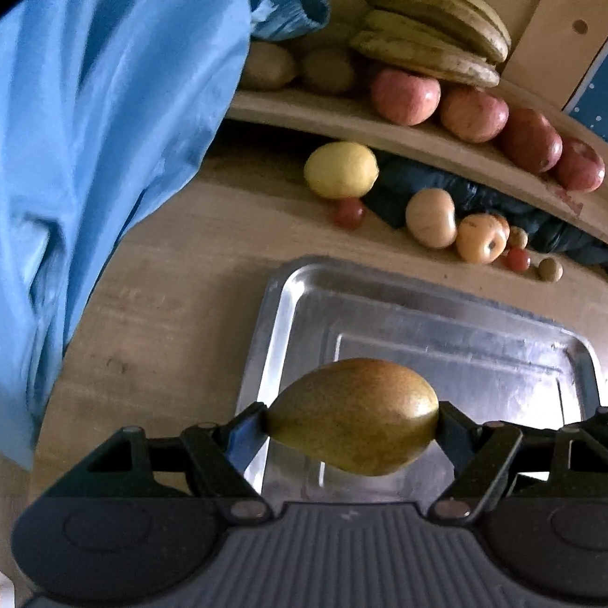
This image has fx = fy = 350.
1. Splitting the photo down the middle, which half would be safe to throw away if the part of the metal tray at 576,346 is needed, right or left?
[1] right [2] left
2
2. Towing the lemon and the mango away from the lens together, is the mango the trailing one?
[1] yes [2] no
1
